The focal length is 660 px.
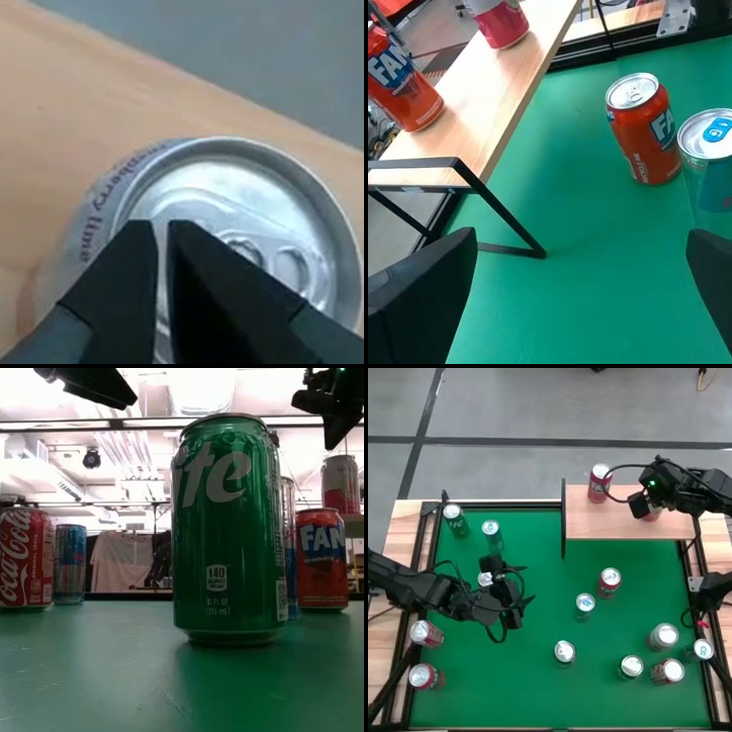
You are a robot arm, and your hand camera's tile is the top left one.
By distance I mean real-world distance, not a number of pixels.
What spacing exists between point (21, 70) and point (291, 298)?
20.5 centimetres

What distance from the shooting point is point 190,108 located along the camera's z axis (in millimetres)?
280

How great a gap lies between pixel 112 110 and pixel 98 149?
18 mm

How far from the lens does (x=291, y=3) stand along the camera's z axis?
5.239 feet

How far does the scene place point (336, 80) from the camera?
1.578 m

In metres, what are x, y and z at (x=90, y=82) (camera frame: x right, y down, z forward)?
(-0.038, -0.041, 0.268)

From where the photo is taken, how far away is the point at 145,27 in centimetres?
143.8

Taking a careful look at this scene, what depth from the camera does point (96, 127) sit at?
0.264m

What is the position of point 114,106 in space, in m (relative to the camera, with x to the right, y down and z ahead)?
(-0.028, -0.031, 0.269)

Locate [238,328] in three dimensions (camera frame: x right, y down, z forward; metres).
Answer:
(0.006, 0.015, 0.072)

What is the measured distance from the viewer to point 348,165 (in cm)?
30.1

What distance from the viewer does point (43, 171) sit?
0.826 ft

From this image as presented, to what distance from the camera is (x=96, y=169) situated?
0.259 m

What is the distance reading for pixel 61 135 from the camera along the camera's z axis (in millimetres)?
258

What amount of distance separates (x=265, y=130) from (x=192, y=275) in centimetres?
20.8
